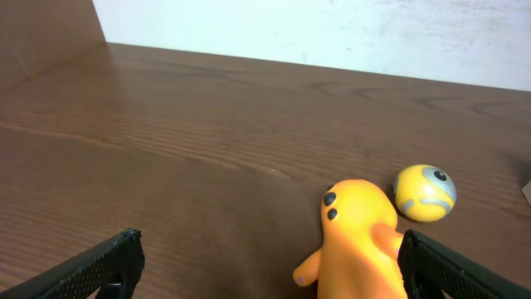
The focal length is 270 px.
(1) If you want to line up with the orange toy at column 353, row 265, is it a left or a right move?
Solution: right
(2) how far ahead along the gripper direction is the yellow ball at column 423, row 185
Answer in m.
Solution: 0.144 meters
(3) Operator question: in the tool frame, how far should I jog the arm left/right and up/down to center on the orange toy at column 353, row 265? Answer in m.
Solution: 0.061 meters right, 0.083 meters down
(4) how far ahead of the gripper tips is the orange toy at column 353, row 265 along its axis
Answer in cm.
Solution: 6.3 centimeters
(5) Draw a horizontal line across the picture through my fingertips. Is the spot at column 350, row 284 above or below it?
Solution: below
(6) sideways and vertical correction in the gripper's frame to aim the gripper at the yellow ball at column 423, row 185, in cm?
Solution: 14.9 centimeters right, 7.0 centimeters down
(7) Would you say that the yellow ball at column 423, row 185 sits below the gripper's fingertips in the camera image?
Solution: no
